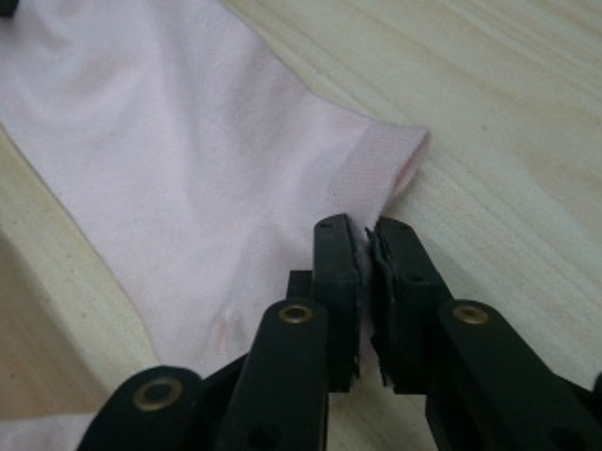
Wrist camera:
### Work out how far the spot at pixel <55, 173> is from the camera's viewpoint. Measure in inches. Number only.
5.3

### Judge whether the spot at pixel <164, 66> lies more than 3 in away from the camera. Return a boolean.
True

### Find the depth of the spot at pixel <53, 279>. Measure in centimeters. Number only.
12.4

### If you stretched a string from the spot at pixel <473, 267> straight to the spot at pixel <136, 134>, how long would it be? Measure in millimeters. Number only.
111

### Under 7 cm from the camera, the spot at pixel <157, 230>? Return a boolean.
False

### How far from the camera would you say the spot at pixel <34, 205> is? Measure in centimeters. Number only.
13.1

